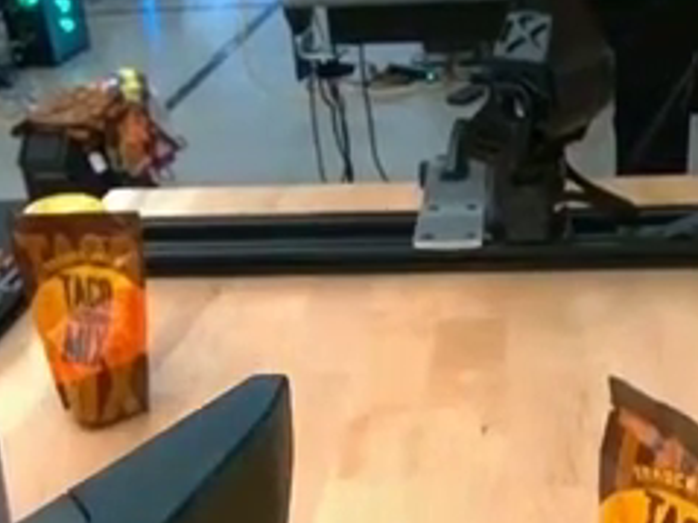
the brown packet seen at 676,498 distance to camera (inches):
12.7
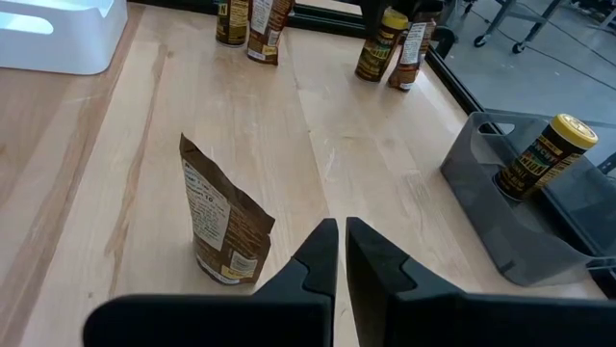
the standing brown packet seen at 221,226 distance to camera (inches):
8.1
